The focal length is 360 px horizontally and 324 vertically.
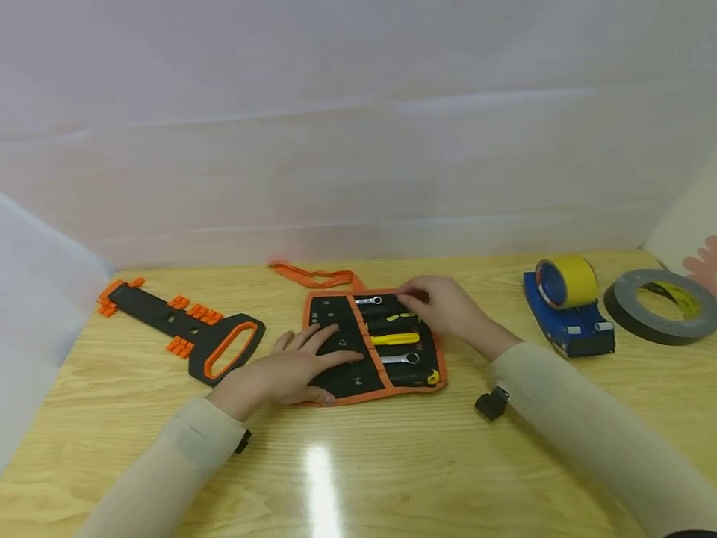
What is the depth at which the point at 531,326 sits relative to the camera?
576 mm

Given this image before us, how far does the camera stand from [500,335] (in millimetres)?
441

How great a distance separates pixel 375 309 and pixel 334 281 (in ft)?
0.291

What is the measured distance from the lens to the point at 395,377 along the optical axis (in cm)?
49.2

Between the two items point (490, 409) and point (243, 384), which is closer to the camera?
point (243, 384)

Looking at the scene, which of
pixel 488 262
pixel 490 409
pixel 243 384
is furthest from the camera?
pixel 488 262

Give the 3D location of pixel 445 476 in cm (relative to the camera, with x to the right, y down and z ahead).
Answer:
(10.2, 27.0, 42.8)

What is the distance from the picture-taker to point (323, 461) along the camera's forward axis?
0.435m

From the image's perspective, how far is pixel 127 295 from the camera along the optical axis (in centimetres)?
59.6

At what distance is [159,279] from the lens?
0.628 metres

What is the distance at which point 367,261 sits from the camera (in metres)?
0.638

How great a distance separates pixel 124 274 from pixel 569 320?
76.1cm

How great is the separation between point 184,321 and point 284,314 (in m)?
0.165

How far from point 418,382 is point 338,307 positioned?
6.95 inches

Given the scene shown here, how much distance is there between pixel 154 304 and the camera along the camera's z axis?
0.587 m

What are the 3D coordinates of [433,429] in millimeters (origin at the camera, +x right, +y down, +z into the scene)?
(95, 227, 462)

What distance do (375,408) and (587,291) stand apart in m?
0.344

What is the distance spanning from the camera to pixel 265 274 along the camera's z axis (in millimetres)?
632

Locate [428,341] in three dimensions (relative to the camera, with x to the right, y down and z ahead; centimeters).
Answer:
(10.3, 12.0, 54.0)

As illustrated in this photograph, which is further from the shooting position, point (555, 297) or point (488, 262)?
point (488, 262)

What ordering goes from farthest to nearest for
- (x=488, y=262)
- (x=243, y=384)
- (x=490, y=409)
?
(x=488, y=262) → (x=490, y=409) → (x=243, y=384)

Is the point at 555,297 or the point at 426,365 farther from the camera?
the point at 555,297

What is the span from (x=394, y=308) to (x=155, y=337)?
0.389 m
